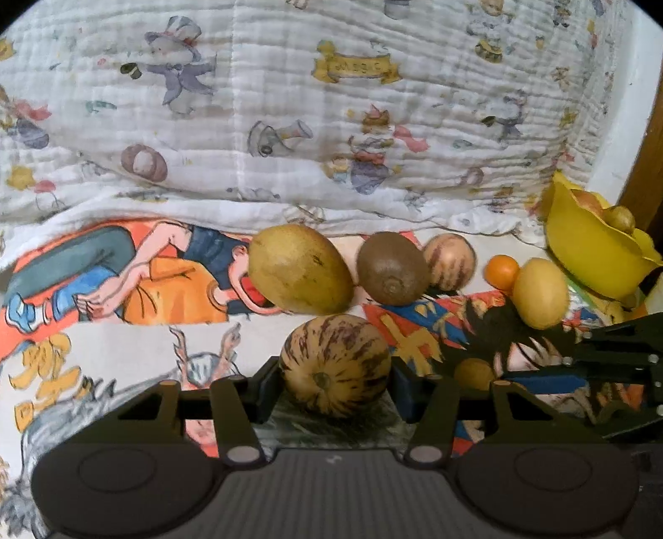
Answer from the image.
Q1. Guess how far the yellow lemon @ <540, 292> is from the lens. (Unit: mm)
A1. 212 mm

Q2. So how far away from us is point <102, 240> in this picture? (Unit: mm)
A2. 188 mm

Q3. How far does the camera sit from the cartoon sheet @ <123, 354>? (Unit: mm)
A3. 143 mm

Q4. depth check: the striped tan melon @ <334, 369> vs the kiwi @ <393, 268>, which is farther
A4. the kiwi

Q5. Depth to point <284, 79>, please. (Unit: mm)
A5. 184 mm

Q6. More than 100 mm between the camera and the folded printed blanket @ <290, 103>? True or false?
A6. true

Q7. Which object has the greater depth, the green mango @ <301, 268> or the yellow bowl @ <592, 254>?
A7. the yellow bowl

Q8. What distance separates the small orange fruit @ <502, 271> from the camera? (Unit: mm)
A8. 259 mm

